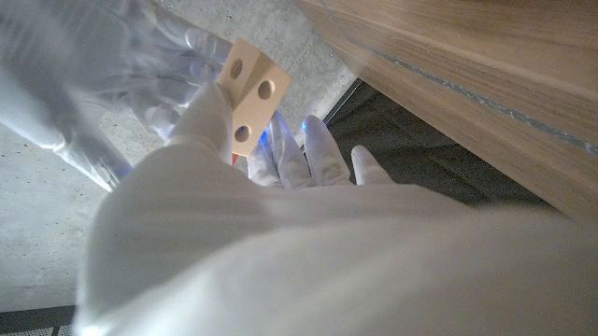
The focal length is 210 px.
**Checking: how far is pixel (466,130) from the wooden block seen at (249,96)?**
About 43.0 centimeters.

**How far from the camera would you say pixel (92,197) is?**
About 70.0 centimeters.

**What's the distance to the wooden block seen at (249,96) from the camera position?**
About 12.1 centimeters.

